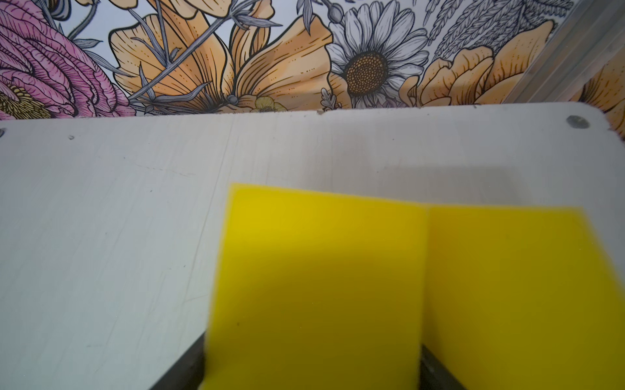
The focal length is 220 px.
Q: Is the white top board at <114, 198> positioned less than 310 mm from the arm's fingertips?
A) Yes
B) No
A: A
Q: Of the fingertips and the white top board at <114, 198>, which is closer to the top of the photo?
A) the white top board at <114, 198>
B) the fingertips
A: A
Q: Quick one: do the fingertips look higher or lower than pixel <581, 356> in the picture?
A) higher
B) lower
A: A
